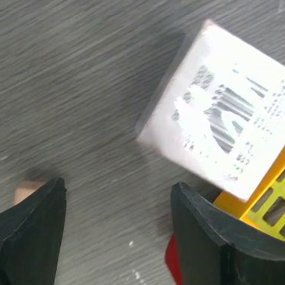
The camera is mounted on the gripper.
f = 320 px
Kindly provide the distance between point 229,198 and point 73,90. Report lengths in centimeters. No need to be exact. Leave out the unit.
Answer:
10
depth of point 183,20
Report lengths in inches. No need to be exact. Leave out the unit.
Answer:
7
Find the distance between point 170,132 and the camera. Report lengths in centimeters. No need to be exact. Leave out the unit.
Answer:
14
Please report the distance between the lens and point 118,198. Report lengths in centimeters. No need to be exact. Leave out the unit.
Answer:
19
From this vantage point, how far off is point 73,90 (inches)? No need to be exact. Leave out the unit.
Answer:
7
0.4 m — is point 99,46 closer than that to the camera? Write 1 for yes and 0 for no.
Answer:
1
